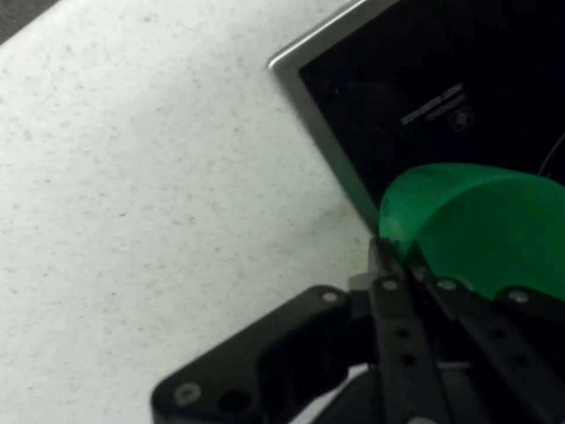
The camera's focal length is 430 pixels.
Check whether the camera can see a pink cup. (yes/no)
No.
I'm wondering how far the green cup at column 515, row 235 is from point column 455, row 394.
Roughly 5.1 inches.
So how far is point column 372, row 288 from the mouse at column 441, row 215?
Mouse not visible.
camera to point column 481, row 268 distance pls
Roughly 8.0 inches.
